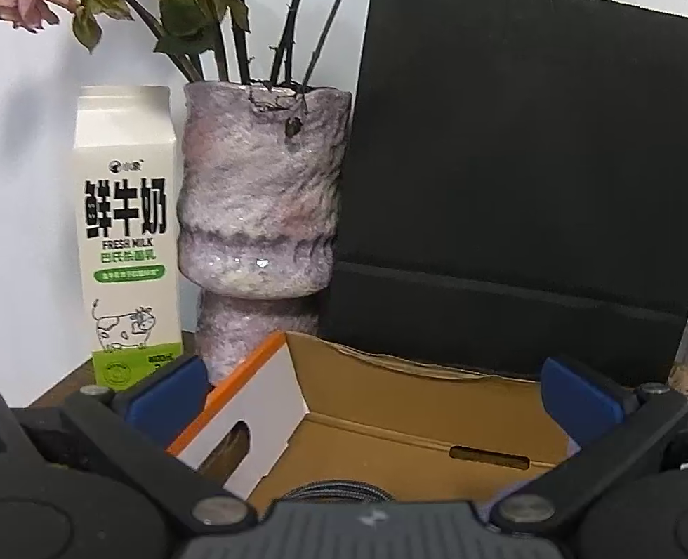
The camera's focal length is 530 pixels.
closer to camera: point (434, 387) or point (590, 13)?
point (590, 13)

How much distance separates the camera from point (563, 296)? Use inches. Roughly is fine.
13 in

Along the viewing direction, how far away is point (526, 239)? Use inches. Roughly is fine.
13 in

